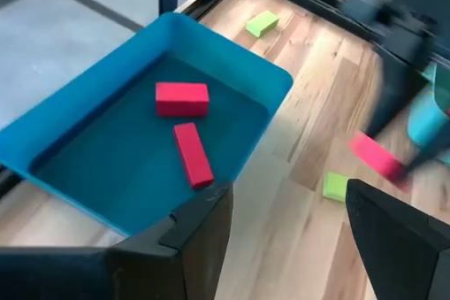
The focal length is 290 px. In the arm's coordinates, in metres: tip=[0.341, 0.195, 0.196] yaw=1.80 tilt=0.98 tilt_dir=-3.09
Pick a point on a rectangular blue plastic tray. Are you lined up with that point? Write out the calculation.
Rectangular blue plastic tray: at (88, 146)
Going straight down, the gripper lands at: (225, 284)
Error right in the picture ≈ -0.161 m
Error up in the picture ≈ 0.126 m
Picture right, in the arm's axes = (cos(yaw), sin(yaw)) = (cos(1.80), sin(1.80)) = (-0.227, 0.974)
Picture up, in the arm's axes = (-sin(yaw), cos(yaw)) = (-0.974, -0.227)
Move = error right · picture right + error up · picture up = -0.161 · (-0.227, 0.974) + 0.126 · (-0.974, -0.227) = (-0.086, -0.185) m
Goal = tip + move = (0.341, 0.195) + (-0.086, -0.185) = (0.255, 0.010) m
Distance to move = √((-0.086)² + (-0.185)²) = 0.204 m
Lined up (within 0.02 m)? 0.204 ≥ 0.02, so no
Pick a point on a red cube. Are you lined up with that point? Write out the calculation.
Red cube: at (181, 97)
Going straight down, the gripper lands at: (225, 284)
Error right in the picture ≈ -0.074 m
Error up in the picture ≈ 0.189 m
Picture right, in the arm's axes = (cos(yaw), sin(yaw)) = (cos(1.80), sin(1.80)) = (-0.227, 0.974)
Picture up, in the arm's axes = (-sin(yaw), cos(yaw)) = (-0.974, -0.227)
Move = error right · picture right + error up · picture up = -0.074 · (-0.227, 0.974) + 0.189 · (-0.974, -0.227) = (-0.167, -0.115) m
Goal = tip + move = (0.341, 0.195) + (-0.167, -0.115) = (0.174, 0.080) m
Distance to move = √((-0.167)² + (-0.115)²) = 0.203 m
Lined up (within 0.02 m)? 0.203 ≥ 0.02, so no
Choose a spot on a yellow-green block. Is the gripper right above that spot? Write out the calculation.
Yellow-green block: at (262, 24)
Going straight down, the gripper lands at: (225, 284)
Error right in the picture ≈ 0.024 m
Error up in the picture ≈ 0.398 m
Picture right, in the arm's axes = (cos(yaw), sin(yaw)) = (cos(1.80), sin(1.80)) = (-0.227, 0.974)
Picture up, in the arm's axes = (-sin(yaw), cos(yaw)) = (-0.974, -0.227)
Move = error right · picture right + error up · picture up = 0.024 · (-0.227, 0.974) + 0.398 · (-0.974, -0.227) = (-0.393, -0.067) m
Goal = tip + move = (0.341, 0.195) + (-0.393, -0.067) = (-0.052, 0.128) m
Distance to move = √((-0.393)² + (-0.067)²) = 0.399 m
Lined up (within 0.02 m)? 0.399 ≥ 0.02, so no
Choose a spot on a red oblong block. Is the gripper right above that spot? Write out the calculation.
Red oblong block: at (193, 154)
Going straight down, the gripper lands at: (225, 284)
Error right in the picture ≈ -0.051 m
Error up in the picture ≈ 0.126 m
Picture right, in the arm's axes = (cos(yaw), sin(yaw)) = (cos(1.80), sin(1.80)) = (-0.227, 0.974)
Picture up, in the arm's axes = (-sin(yaw), cos(yaw)) = (-0.974, -0.227)
Move = error right · picture right + error up · picture up = -0.051 · (-0.227, 0.974) + 0.126 · (-0.974, -0.227) = (-0.111, -0.078) m
Goal = tip + move = (0.341, 0.195) + (-0.111, -0.078) = (0.230, 0.117) m
Distance to move = √((-0.111)² + (-0.078)²) = 0.136 m
Lined up (within 0.02 m)? 0.136 ≥ 0.02, so no
